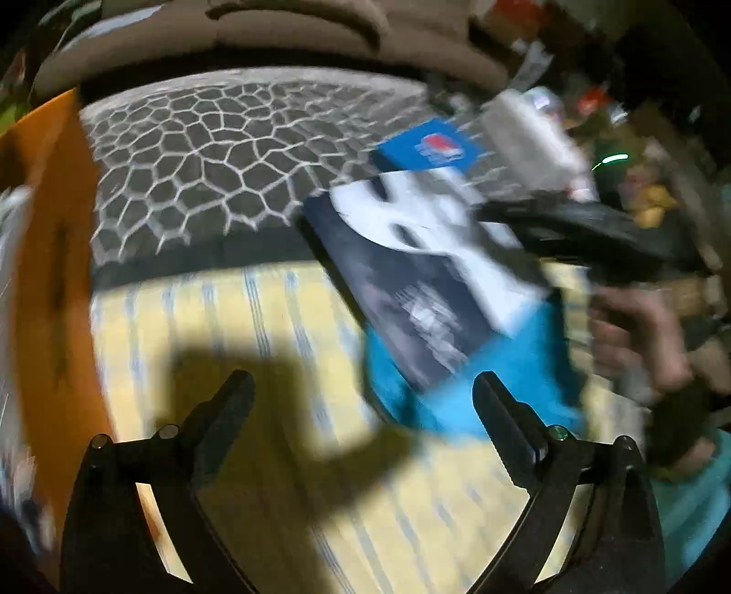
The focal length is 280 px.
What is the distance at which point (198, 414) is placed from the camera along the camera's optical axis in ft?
0.244

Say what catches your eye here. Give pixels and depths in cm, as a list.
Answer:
- yellow striped cloth (255, 320): 16.2 cm

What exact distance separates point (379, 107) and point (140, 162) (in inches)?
11.58

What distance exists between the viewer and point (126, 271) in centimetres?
14.1

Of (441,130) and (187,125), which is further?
(441,130)

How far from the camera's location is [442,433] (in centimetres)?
15.3

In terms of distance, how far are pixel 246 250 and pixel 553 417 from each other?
11.27 inches

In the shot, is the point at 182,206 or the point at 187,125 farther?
the point at 187,125

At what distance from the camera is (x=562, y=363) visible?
8.73 inches

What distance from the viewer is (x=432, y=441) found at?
0.170m

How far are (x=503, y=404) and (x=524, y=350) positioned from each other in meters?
0.153

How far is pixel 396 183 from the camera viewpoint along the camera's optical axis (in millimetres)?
217

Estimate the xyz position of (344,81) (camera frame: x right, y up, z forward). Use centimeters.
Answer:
(-2.6, 30.6, 32.1)

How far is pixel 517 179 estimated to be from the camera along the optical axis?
0.358 meters

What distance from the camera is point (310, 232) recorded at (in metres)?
0.203

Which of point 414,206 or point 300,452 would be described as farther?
point 414,206

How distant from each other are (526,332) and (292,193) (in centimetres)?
23.0

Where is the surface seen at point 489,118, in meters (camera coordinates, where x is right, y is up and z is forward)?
(0.205, 0.285, 0.358)
